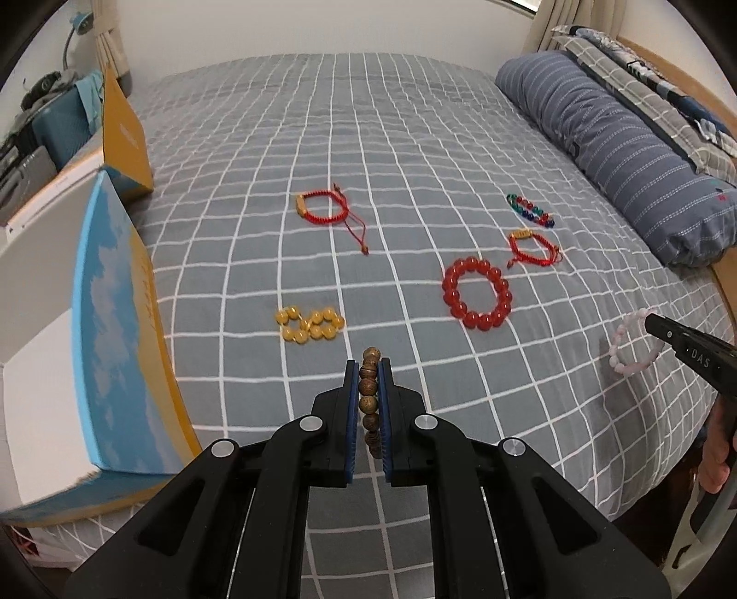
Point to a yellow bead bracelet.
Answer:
(310,325)

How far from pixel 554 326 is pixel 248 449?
0.902ft

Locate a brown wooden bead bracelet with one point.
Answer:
[370,396]

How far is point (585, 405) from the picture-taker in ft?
0.633

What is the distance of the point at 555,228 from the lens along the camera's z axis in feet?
1.064

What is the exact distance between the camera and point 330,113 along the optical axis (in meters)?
0.483

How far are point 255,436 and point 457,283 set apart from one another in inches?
8.07

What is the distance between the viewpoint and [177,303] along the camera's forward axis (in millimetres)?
207

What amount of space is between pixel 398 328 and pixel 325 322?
57 mm

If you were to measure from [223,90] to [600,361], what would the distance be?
101.5 centimetres

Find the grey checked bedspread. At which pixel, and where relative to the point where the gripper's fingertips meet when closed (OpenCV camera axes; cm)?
(415, 138), offset (8.7, -32.8, 31.1)

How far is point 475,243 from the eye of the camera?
281 mm

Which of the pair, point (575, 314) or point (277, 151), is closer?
point (575, 314)

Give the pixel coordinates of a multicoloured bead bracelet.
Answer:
[530,211]

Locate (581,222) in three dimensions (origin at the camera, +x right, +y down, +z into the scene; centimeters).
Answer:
(34.6, -12.9, 34.6)

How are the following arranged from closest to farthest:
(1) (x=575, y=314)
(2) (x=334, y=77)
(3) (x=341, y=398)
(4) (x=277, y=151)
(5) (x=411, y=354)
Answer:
(3) (x=341, y=398) → (5) (x=411, y=354) → (1) (x=575, y=314) → (4) (x=277, y=151) → (2) (x=334, y=77)

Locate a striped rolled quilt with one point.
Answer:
(622, 152)

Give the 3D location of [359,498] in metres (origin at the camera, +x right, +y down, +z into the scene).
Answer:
(-0.005, 0.123, 0.148)

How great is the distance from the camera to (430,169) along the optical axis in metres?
0.372

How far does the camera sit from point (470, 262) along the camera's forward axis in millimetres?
259

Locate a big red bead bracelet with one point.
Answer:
[478, 294]

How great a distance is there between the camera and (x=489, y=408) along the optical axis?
188mm

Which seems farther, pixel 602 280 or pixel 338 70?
pixel 338 70
